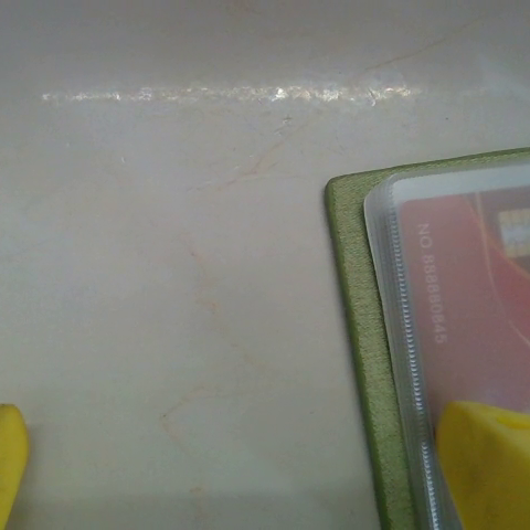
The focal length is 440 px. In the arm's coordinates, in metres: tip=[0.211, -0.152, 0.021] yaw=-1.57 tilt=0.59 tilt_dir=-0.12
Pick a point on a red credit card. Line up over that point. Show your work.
Red credit card: pixel (489, 256)
Going straight down, the gripper lands at: (227, 415)
Offset right in the picture ≈ 0.060 m
Offset up in the picture ≈ 0.036 m
Picture right, in the arm's axes = (cos(yaw), sin(yaw)) = (cos(-1.57), sin(-1.57)) = (0.001, -1.000)
Picture up, in the arm's axes = (-sin(yaw), cos(yaw)) = (1.000, 0.001)
Move = offset right × picture right + offset up × picture up = 0.060 × (0.001, -1.000) + 0.036 × (1.000, 0.001) = (0.036, -0.060) m
Target = tip + move = (0.211, -0.152) + (0.036, -0.060) = (0.247, -0.212) m
Length of the move = √(0.036² + (-0.060)²) = 0.070 m
Lined up already (within 0.02 m)? 0.070 ≥ 0.02, so no
